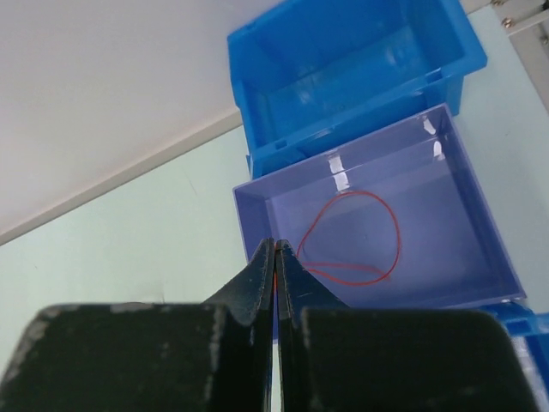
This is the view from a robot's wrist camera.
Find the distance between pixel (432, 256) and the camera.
About 0.333m
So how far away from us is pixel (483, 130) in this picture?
About 0.335m
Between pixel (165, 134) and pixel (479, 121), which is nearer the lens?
Pixel (479, 121)
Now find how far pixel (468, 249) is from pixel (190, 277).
About 0.344m
